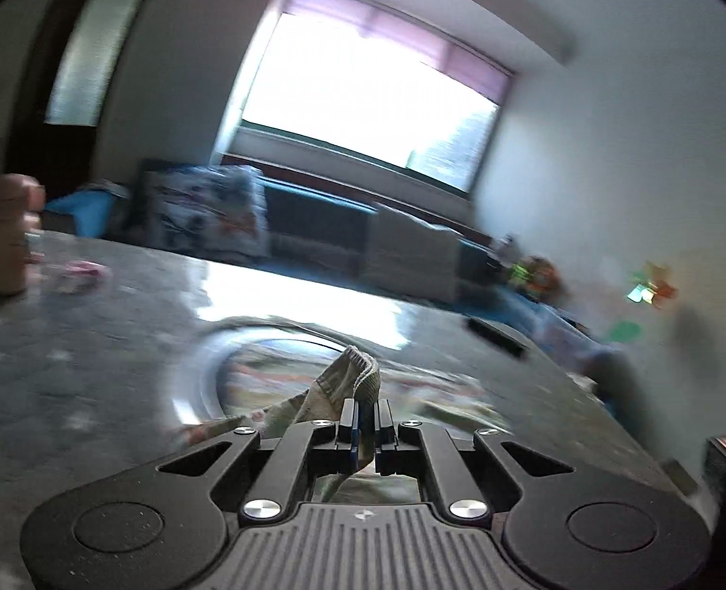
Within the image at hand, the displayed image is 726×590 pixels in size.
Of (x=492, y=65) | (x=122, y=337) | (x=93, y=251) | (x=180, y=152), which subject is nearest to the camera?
(x=122, y=337)

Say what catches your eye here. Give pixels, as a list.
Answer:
- pink hair tie (83, 271)

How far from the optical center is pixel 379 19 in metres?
2.24

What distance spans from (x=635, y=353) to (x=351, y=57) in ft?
9.17

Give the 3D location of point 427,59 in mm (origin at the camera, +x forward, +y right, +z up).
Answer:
(2467, 526, 1990)

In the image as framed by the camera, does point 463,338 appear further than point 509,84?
No

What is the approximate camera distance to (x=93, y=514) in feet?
0.14

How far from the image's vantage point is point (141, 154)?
64.04 inches

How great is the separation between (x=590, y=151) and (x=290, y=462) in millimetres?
2497

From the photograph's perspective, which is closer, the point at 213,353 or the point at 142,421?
the point at 142,421

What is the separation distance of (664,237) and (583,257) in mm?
568

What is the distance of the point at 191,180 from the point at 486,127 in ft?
8.35

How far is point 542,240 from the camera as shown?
7.089 ft

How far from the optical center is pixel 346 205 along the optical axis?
6.537ft

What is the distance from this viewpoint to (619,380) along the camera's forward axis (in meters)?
1.41

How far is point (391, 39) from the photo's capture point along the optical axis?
2341mm

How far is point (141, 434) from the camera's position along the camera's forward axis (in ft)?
0.76

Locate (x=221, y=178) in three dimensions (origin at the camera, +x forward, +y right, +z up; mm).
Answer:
(1599, -699, 589)
